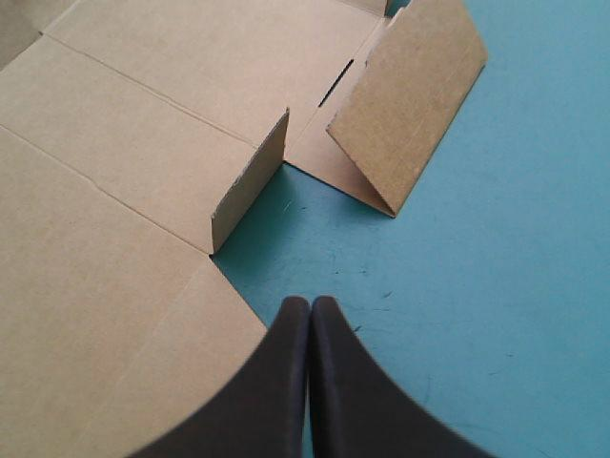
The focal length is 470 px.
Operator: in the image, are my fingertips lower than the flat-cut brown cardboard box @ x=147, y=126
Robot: yes
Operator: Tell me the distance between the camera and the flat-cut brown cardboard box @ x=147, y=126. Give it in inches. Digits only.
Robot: 16.0
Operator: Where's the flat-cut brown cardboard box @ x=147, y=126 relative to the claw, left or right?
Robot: left
